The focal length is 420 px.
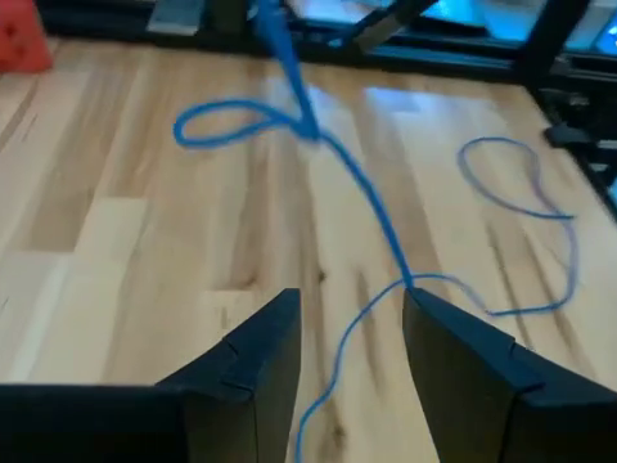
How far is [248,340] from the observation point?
0.07 meters

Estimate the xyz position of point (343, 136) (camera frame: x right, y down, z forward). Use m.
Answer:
(0.034, -0.090, 0.399)

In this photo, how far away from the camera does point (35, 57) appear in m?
0.38

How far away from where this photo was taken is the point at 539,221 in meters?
0.36

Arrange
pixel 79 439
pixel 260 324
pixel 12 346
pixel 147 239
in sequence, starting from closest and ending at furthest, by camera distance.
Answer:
pixel 79 439
pixel 260 324
pixel 12 346
pixel 147 239

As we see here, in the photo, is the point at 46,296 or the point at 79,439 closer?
the point at 79,439

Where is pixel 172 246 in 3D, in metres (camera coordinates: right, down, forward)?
(-0.096, 0.010, 0.292)

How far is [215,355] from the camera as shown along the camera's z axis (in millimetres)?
68

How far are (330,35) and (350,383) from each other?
392mm

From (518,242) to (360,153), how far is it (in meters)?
0.15

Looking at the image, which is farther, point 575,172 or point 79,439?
point 575,172

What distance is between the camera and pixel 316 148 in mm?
383

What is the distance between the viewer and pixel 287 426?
8.5 centimetres

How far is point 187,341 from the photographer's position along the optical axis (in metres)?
0.25

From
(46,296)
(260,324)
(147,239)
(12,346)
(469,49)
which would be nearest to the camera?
(260,324)

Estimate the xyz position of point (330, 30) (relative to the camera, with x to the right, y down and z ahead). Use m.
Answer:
(0.026, -0.237, 0.490)

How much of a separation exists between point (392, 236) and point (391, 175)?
71 millimetres

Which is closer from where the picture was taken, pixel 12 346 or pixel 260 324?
pixel 260 324

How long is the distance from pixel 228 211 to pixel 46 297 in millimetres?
133

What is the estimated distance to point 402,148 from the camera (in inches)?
15.82

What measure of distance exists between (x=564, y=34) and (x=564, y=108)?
0.348 ft

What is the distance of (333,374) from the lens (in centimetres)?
25.0

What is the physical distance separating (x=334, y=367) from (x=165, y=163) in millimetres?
212
